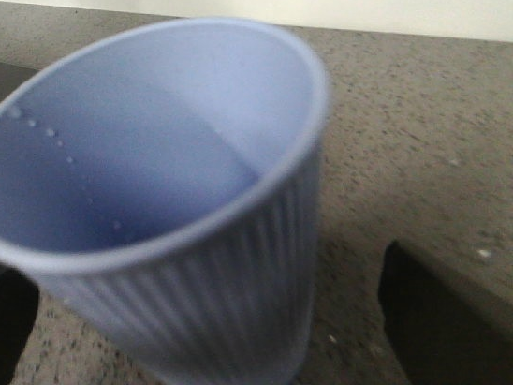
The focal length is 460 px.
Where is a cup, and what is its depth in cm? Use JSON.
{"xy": [149, 217], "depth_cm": 14.6}
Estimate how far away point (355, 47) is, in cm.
29.4
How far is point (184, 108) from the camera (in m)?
0.136
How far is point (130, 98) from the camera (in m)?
0.135
